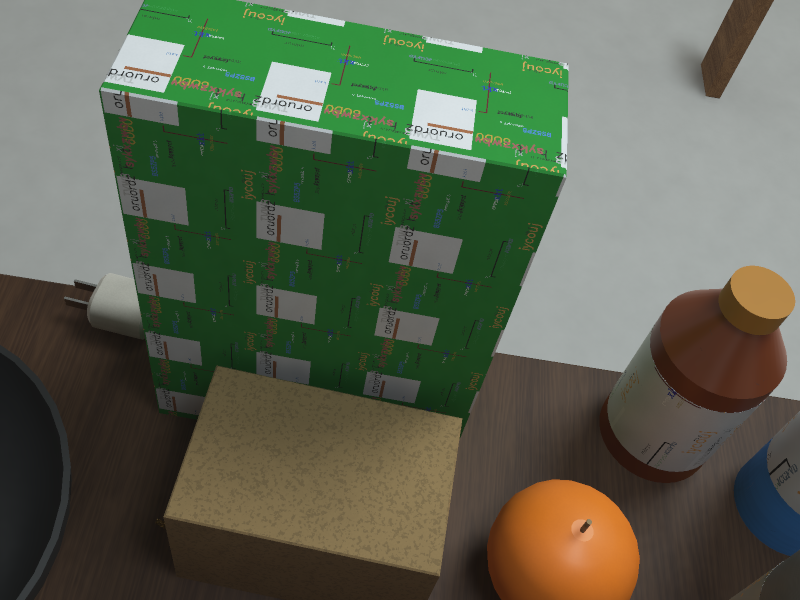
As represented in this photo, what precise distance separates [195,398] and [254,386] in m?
0.065

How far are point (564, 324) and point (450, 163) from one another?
3.870 feet

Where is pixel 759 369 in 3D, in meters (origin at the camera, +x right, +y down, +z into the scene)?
(0.168, 0.032, 0.410)

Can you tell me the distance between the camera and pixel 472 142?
0.301 m

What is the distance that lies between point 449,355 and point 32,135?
135.8 centimetres

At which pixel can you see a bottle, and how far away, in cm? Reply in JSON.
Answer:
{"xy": [698, 375], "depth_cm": 41.4}

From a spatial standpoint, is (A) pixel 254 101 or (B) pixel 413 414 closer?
(A) pixel 254 101

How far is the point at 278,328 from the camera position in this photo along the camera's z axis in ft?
1.292

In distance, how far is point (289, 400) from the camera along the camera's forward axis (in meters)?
0.403

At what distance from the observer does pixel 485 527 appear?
46.1 centimetres

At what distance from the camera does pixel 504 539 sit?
407mm

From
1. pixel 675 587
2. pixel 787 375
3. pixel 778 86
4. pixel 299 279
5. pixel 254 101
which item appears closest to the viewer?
pixel 254 101

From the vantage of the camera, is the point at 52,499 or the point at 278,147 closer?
the point at 278,147

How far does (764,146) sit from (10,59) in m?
1.473

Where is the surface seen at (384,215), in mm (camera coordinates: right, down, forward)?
(-6, -31, 325)

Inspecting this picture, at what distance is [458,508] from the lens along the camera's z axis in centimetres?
46.6

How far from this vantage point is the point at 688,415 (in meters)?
0.433

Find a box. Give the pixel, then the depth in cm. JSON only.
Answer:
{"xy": [327, 199], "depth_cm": 32.2}

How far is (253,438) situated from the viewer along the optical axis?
15.34 inches
